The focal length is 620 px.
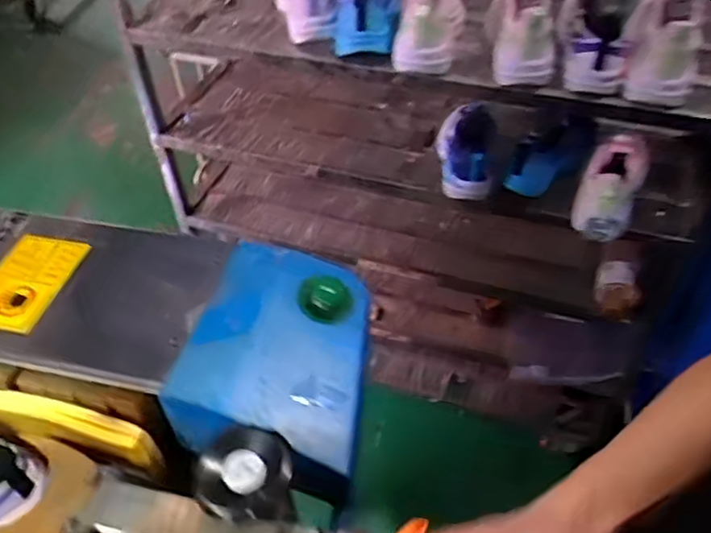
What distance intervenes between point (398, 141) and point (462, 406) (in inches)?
25.94

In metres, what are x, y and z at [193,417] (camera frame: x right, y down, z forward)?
(-0.143, 0.134, 0.549)

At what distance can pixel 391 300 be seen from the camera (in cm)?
144.0

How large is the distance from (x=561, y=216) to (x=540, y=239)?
0.21m

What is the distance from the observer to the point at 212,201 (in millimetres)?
1339

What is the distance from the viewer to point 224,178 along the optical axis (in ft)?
4.32

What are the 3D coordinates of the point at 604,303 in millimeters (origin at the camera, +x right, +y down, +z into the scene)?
(444, 67, 1103)

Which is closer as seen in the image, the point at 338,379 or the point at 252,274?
the point at 338,379

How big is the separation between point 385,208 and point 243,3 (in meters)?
0.47

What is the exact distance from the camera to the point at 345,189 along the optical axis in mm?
1282

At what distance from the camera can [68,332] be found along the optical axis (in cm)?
59.0

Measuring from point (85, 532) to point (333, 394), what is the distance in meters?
0.23

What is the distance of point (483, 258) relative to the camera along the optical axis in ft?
4.05

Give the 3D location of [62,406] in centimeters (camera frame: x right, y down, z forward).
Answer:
(-26.5, 12.7, 56.2)

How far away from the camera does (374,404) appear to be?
1.67 m

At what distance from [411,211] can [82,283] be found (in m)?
0.75

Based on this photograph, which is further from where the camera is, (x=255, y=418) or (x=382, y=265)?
(x=382, y=265)

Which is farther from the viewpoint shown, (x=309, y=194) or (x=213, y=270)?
(x=309, y=194)

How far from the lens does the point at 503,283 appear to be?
3.997 feet

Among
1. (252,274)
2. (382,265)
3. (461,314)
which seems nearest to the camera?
(252,274)

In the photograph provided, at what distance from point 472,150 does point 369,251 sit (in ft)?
1.27

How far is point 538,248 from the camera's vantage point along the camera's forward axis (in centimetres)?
122.4

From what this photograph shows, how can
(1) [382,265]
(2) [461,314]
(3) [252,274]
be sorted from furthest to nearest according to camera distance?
1. (2) [461,314]
2. (1) [382,265]
3. (3) [252,274]
